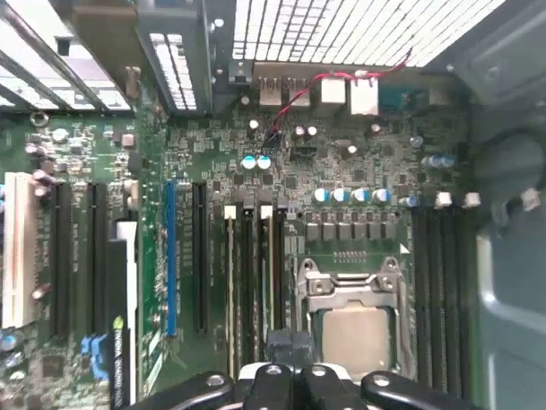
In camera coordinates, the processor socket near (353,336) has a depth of 222 mm.
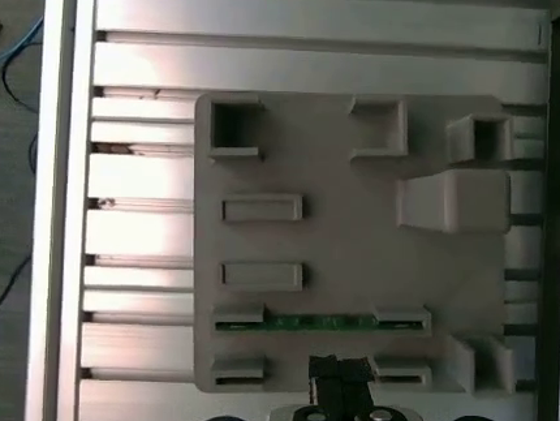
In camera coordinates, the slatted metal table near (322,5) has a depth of 361 mm.
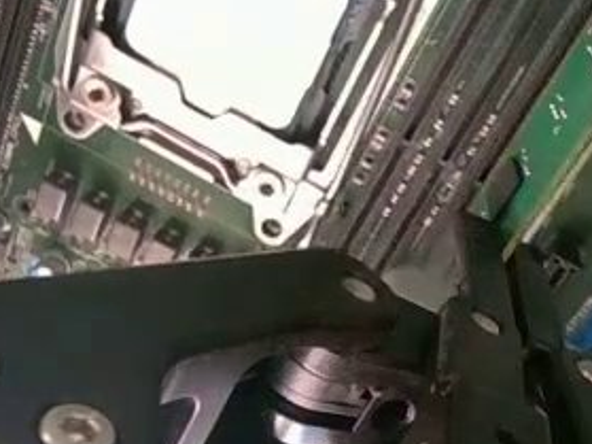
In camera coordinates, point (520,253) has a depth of 160 mm.
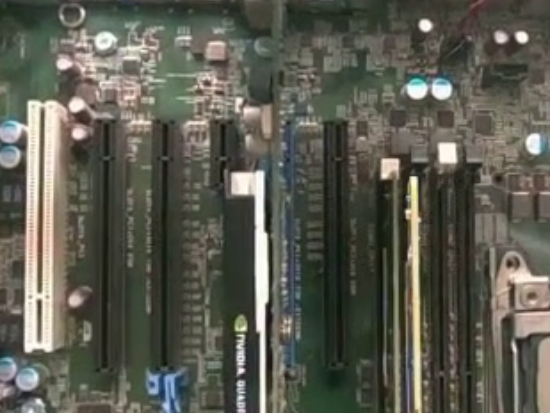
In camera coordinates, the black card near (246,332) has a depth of 193 mm.
